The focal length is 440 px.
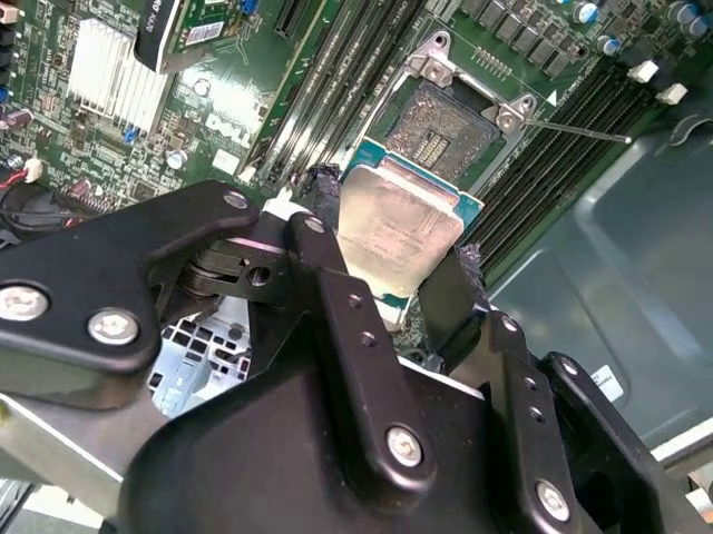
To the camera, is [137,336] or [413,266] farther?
[413,266]

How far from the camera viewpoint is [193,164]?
256 mm

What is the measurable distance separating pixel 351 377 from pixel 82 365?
0.120 ft

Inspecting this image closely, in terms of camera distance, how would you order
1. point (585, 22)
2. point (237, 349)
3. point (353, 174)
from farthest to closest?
point (237, 349)
point (585, 22)
point (353, 174)

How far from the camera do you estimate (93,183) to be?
266mm

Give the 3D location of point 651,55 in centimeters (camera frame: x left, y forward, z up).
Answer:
(-14.2, 20.9, 10.0)

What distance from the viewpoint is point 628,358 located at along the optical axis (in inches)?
7.25

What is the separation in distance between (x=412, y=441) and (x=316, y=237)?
5.6 centimetres

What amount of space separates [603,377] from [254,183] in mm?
206

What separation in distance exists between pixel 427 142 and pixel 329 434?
0.201 m

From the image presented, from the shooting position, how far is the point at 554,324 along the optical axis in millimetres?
232

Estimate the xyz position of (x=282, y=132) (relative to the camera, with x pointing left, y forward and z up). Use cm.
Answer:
(3.9, 23.8, 7.1)

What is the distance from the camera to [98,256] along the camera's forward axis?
0.230 feet

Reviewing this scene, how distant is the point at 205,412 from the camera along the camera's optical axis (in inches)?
2.38

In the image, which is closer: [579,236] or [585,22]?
[585,22]

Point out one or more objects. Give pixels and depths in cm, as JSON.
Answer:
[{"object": "cpu", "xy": [399, 221], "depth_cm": 14.3}]

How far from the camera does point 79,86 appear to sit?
0.743 ft

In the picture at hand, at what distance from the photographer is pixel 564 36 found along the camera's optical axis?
0.687ft
